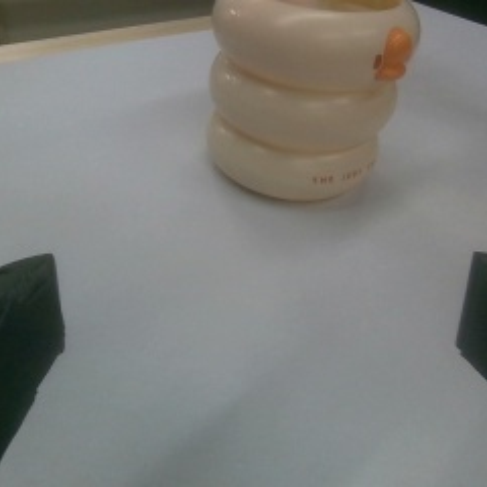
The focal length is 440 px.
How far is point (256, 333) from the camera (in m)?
0.185
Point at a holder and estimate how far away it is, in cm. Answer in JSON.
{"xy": [309, 92], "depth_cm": 20.6}
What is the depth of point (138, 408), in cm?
15.8
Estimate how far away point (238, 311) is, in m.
0.193
